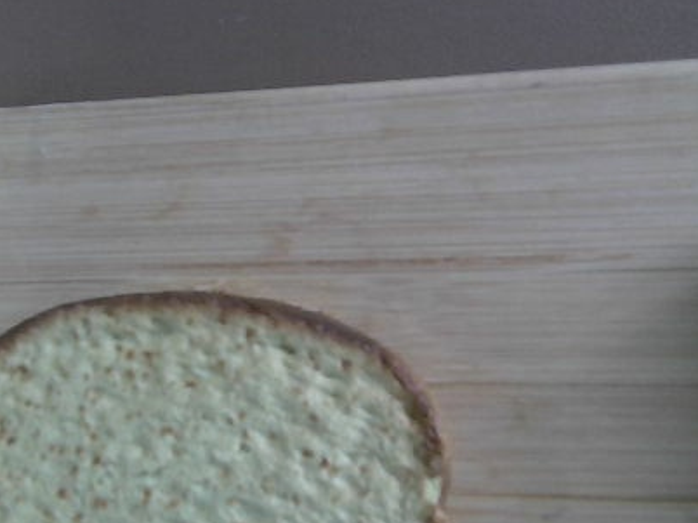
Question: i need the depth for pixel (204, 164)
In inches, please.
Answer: 7.0 inches

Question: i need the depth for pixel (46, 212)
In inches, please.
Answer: 7.2 inches

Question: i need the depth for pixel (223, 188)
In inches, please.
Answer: 7.0 inches

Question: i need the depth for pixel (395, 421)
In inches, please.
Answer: 5.9 inches

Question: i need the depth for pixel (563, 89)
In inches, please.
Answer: 6.6 inches

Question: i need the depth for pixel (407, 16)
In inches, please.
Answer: 7.5 inches

